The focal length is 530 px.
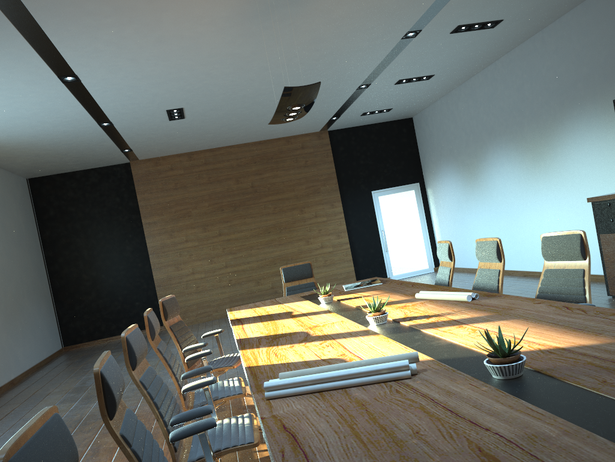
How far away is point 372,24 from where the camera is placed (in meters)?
6.26

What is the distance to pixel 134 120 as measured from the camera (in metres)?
8.34

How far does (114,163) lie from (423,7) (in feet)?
24.9

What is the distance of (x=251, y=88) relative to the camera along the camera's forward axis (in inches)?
308

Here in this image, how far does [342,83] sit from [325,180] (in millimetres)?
3779

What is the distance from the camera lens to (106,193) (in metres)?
11.4

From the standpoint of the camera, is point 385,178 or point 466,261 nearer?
point 466,261

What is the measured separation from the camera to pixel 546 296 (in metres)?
3.81

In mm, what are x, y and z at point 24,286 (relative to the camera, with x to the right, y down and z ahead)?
(-5191, 557, 9753)

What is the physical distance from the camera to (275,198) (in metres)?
12.0

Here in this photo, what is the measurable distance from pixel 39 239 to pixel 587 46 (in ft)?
34.4

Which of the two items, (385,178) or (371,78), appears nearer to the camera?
(371,78)

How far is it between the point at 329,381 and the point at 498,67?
8.31 meters

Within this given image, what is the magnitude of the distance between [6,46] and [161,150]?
5895mm

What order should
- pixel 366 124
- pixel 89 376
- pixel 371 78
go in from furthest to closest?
pixel 366 124 > pixel 371 78 > pixel 89 376

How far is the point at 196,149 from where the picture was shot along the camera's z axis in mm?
11509

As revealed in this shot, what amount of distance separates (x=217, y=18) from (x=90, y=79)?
6.31ft

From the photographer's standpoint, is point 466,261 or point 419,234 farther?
point 419,234

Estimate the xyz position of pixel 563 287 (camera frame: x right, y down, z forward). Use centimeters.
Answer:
(177, 22, 368)

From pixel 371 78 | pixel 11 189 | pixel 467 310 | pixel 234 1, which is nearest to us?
pixel 467 310

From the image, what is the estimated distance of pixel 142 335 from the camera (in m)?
3.06

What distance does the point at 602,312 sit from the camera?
2562 millimetres

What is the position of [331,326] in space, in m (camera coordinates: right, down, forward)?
(0.16, 0.48, 3.58)
